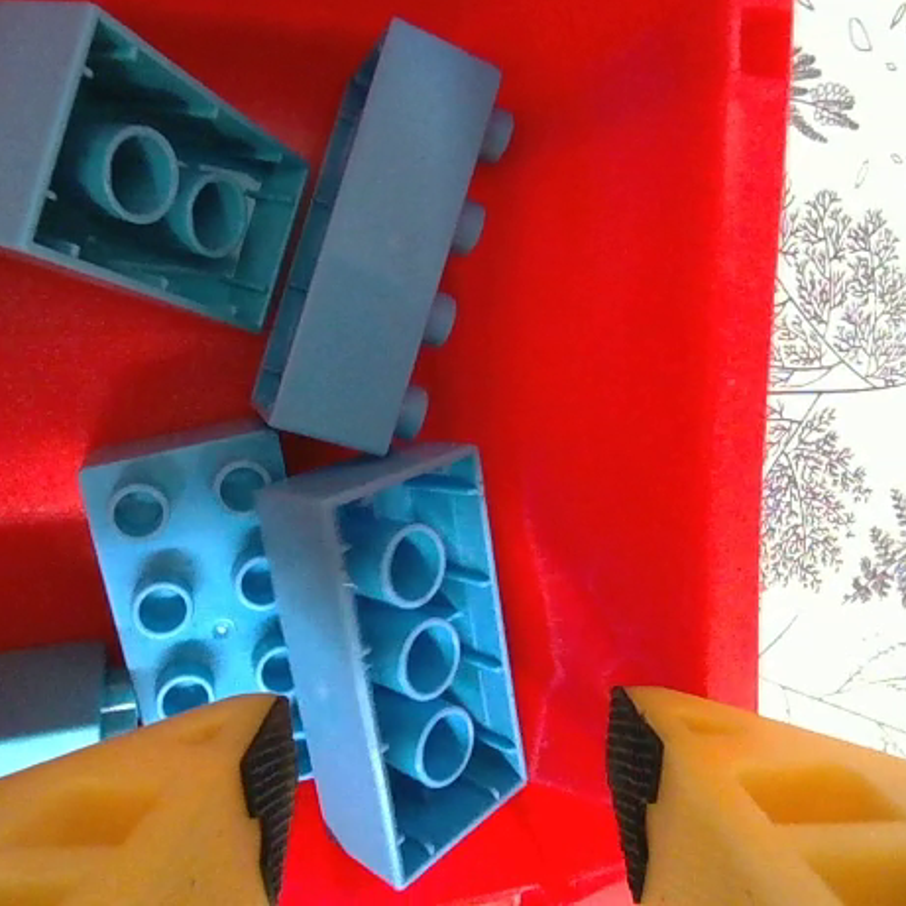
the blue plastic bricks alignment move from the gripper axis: Left: 0.01 m; up: 0.05 m.
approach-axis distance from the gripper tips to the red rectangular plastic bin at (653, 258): 0.03 m.
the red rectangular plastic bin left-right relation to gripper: Right.
